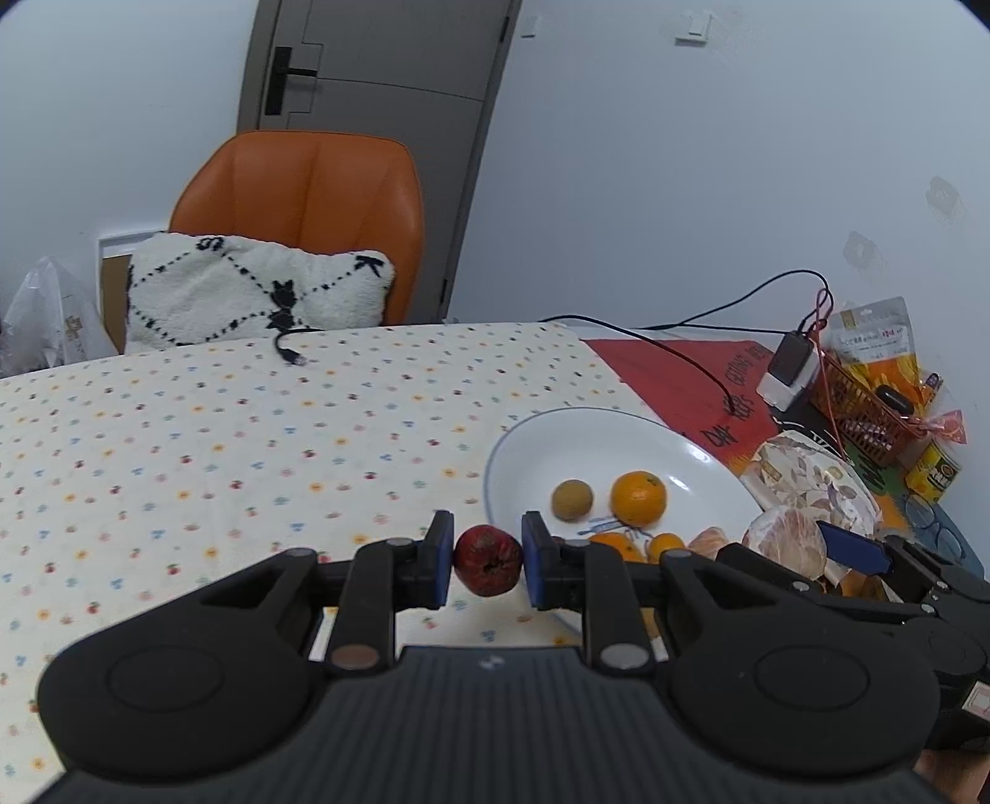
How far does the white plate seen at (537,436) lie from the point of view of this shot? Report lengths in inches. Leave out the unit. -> 12.4
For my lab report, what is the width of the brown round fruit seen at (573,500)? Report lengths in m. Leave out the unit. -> 0.027
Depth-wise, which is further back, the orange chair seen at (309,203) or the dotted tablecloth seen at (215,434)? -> orange chair
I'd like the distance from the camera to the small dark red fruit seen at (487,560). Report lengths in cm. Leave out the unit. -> 14.0
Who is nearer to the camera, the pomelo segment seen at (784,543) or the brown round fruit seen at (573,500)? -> pomelo segment
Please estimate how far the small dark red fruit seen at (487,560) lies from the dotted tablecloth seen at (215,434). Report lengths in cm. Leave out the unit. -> 24.6
